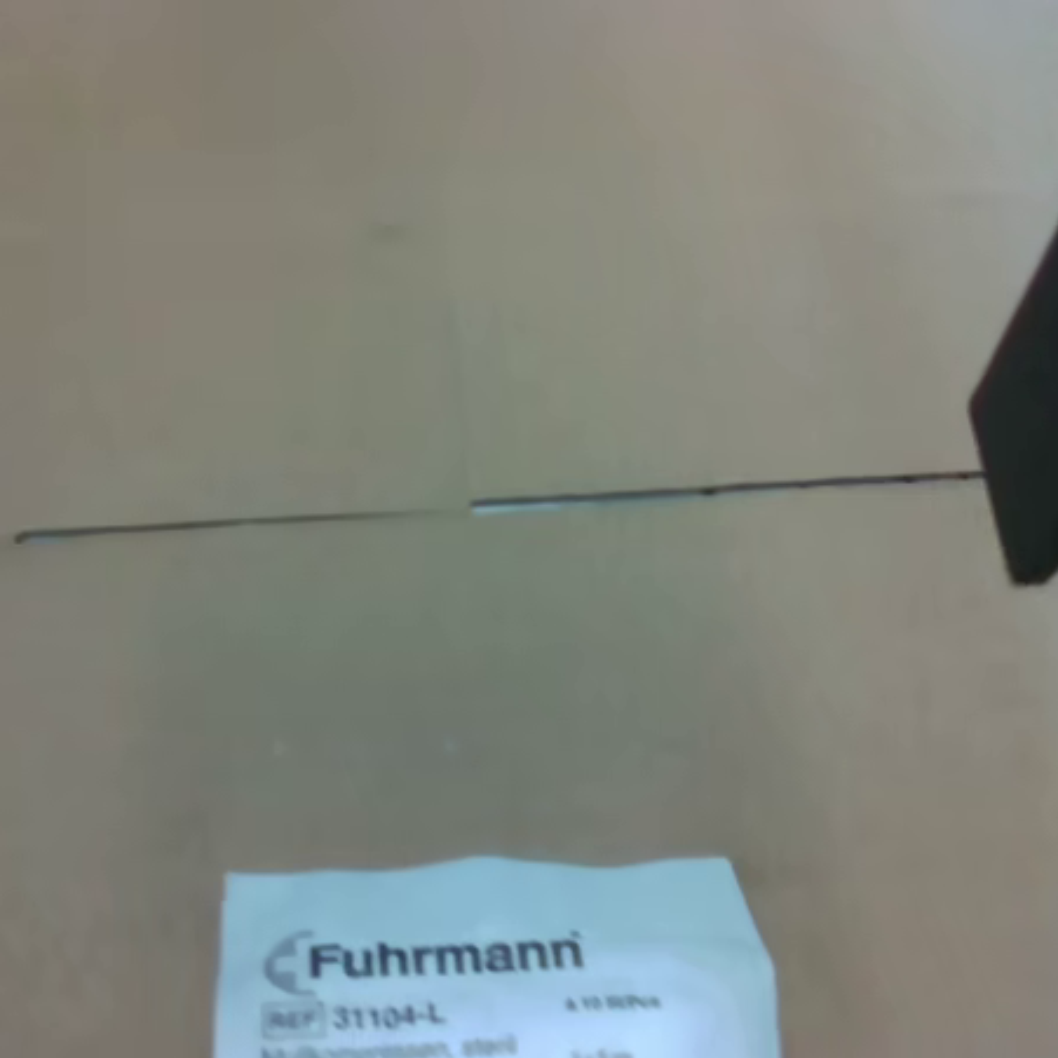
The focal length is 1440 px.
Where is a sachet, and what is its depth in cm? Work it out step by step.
Position in the image: (500, 998)
Edge pixels: (216, 992), (777, 992)
Size in pixels = 777 − 216 = 561 px
Actual size ≈ 8.5 cm
Depth = focal length × actual size ÷ size in pixels = 1440 × 8.5 ÷ 561 = 21.8 cm
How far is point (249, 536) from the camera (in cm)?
26.5
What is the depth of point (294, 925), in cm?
22.5
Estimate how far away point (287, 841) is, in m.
0.233
